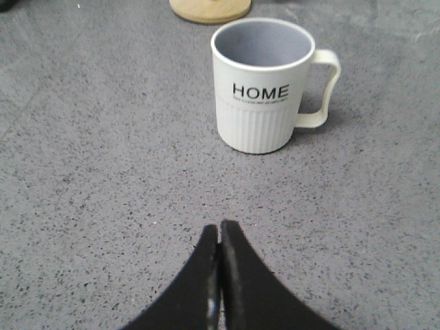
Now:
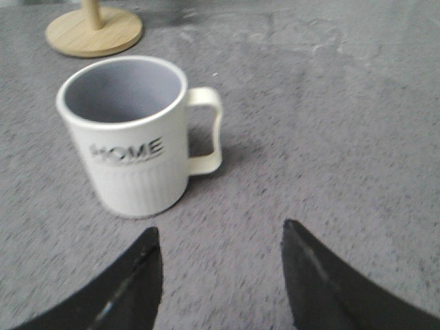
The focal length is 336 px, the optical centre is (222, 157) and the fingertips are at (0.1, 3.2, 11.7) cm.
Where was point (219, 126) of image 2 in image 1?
[333, 85]
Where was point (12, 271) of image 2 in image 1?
[154, 173]
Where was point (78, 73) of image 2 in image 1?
[225, 27]
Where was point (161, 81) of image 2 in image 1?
[289, 41]
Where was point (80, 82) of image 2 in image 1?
[225, 34]
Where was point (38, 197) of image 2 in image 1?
[169, 127]
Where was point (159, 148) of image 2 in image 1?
[285, 94]
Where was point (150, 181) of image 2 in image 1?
[269, 123]
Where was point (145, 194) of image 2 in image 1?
[262, 133]
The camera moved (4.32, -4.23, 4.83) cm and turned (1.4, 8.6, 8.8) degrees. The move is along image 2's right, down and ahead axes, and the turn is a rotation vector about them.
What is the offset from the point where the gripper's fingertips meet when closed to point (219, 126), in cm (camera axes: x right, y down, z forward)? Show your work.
Same point in image 1: (333, 85)
Lens distortion: small
Without the rotation = (333, 85) rotated by (-1.4, -8.6, -8.8) degrees = (268, 84)
Parallax in x = 268 - 219 = 49 px
Pixels from centre = 268 - 222 = 46 px
Depth = (focal length * move right - pixels from centre * move ahead) / parallax = (336 * 4.32 - 46 * 4.83) / 49 = (1451.52 - 222.18) / 49 = 1229.34 / 49 = 25.1 cm
Right of the camera = (x - centre x) * depth / focal length = (219 - 222) * 25.1 / 336 = -0.2 cm
Down from the camera = (y - centre y) * depth / focal length = (126 - 157) * 25.1 / 336 = -2.3 cm
From the fingertips = (right, down, depth) - fingertips = (-0.2, -2.3, 25.1) - (0.1, 3.2, 11.7) = (-0.3, -5.5, 13.4) cm
Is that point where the fingertips would close? no
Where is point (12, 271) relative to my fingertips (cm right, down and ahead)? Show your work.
Same point in image 1: (154, 173)
Lens distortion: small
Without the rotation = (154, 173) rotated by (-1.4, -8.6, -8.8) degrees = (104, 197)
Parallax in x = 104 - 12 = 92 px
Pixels from centre = 104 - 222 = -118 px
Depth = (focal length * move right - pixels from centre * move ahead) / parallax = (336 * 4.32 - (-118) * 4.83) / 92 = (1451.52 - (-569.94)) / 92 = 2021.46 / 92 = 22.0 cm
Right of the camera ~ -13.6 cm
Down from the camera ~ 7.3 cm
From the fingertips = (right, down, depth) - fingertips = (-13.6, 7.3, 22.0) - (0.1, 3.2, 11.7) = (-13.7, 4.1, 10.3) cm
Is that point where the fingertips would close? no
